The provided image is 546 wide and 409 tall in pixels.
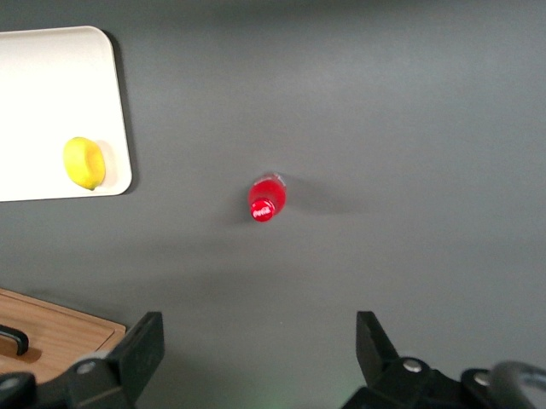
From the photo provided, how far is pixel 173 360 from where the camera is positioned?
2.044 feet

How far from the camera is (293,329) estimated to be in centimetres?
60.5

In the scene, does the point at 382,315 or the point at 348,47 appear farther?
the point at 382,315

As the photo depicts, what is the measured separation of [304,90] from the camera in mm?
519

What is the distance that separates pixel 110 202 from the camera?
561 mm

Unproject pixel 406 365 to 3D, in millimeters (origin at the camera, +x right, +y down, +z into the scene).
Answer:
(37, 46, 94)

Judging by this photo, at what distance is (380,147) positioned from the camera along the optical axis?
21.08 inches

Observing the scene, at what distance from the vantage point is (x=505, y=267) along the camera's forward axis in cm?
57.4

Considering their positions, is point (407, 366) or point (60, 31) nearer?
point (407, 366)

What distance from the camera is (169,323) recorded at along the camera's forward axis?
607mm

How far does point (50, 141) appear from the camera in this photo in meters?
0.543

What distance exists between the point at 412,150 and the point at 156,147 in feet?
1.378

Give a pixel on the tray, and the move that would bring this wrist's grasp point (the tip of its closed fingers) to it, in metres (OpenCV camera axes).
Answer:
[52, 95], offset (-0.355, -0.233, 0.374)

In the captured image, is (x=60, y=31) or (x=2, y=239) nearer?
(x=60, y=31)

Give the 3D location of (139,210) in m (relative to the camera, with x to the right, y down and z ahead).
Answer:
(-0.236, 0.010, 0.563)

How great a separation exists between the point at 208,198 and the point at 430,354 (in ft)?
1.644

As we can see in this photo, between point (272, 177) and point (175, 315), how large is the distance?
12.52 inches

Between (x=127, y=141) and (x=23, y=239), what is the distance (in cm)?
26.7
